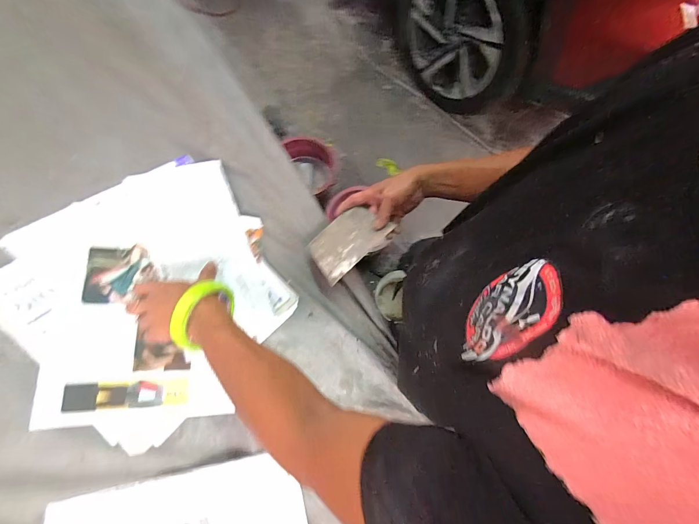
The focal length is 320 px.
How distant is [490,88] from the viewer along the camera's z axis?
1.643 meters

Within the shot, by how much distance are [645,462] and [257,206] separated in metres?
0.590

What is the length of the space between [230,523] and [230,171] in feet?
1.852

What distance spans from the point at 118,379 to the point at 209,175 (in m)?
0.356

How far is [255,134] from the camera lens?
61.8cm

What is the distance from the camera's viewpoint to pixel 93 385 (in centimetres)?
46.4

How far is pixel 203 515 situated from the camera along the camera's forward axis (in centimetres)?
46.4

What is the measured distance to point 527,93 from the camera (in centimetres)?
159.2

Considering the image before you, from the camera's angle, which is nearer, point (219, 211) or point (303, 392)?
point (303, 392)

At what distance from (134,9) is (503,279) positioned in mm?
696

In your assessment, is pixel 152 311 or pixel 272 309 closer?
pixel 152 311

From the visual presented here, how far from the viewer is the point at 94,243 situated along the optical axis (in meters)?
0.503

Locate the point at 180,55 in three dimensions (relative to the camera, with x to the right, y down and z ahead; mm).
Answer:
(-297, -363, 565)

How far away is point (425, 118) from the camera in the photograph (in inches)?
73.81

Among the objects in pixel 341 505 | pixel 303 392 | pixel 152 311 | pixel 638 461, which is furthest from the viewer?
pixel 152 311

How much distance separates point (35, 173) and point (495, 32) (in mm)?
1678

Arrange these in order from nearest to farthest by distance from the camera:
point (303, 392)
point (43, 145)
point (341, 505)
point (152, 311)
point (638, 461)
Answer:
point (638, 461)
point (341, 505)
point (303, 392)
point (152, 311)
point (43, 145)

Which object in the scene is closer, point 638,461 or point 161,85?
point 638,461

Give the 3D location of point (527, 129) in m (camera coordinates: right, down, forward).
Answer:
(0.984, -0.732, 1.780)

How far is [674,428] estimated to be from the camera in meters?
0.116

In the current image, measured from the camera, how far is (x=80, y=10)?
50.8cm

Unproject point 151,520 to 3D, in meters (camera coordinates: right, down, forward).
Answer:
(-0.285, 0.372, 0.462)

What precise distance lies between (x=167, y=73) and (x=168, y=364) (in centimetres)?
47.5
